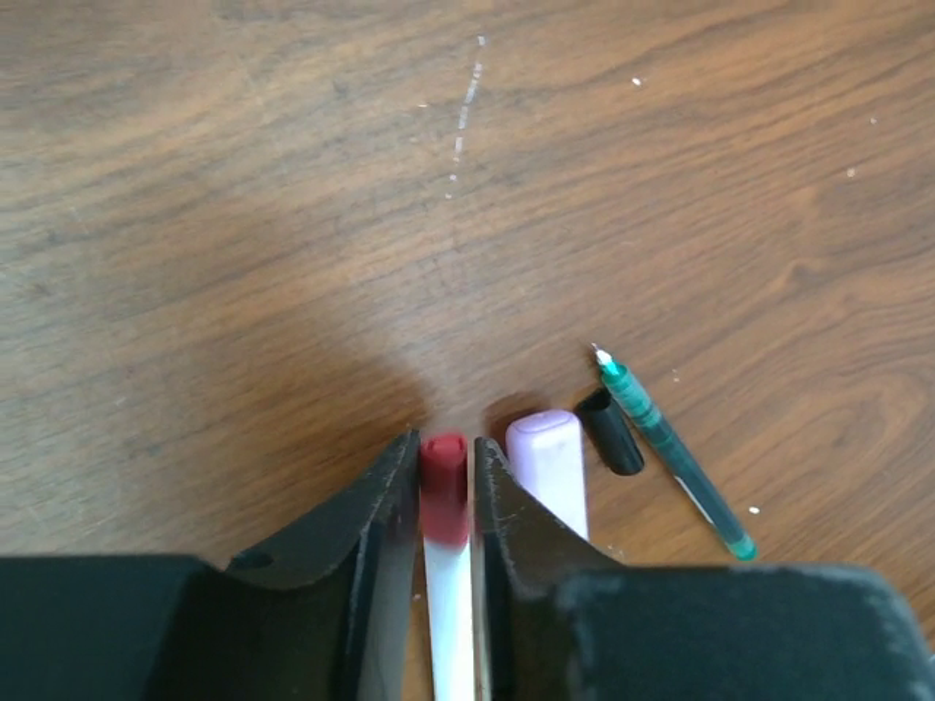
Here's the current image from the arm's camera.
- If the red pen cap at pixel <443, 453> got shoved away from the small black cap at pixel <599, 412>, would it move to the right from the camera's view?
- No
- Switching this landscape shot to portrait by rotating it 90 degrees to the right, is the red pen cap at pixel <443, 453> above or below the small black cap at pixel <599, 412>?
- Above
